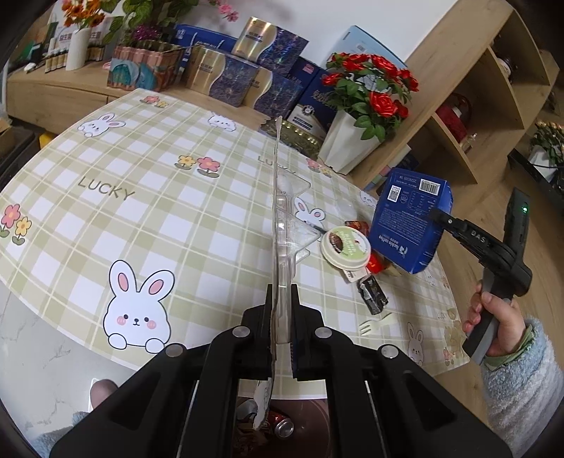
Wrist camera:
Query: Which of point column 120, row 150 and point column 254, row 316 is at the greater distance from the camera?
A: point column 120, row 150 B: point column 254, row 316
Result: A
Query: What's the distance to point column 417, row 217 from the camera position?
A: 28.4 cm B: 5.2 cm C: 16.1 cm D: 9.2 cm
Result: A
Query: How far does point column 245, row 230 lie from the point of view of this shot?
A: 58.8 cm B: 30.4 cm C: 113.8 cm D: 220.2 cm
Result: B
